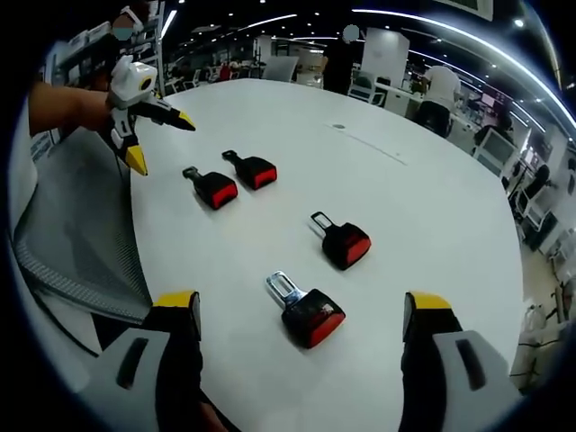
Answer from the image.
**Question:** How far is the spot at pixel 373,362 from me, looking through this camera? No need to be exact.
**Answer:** 14 centimetres.

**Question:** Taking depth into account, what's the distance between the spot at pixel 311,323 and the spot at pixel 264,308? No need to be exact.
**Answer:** 6 centimetres.

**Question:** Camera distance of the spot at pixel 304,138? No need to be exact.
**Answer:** 51 centimetres.

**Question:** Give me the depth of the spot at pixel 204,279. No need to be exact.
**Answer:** 20 centimetres.

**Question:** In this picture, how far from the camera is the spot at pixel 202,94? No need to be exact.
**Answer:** 99 centimetres.

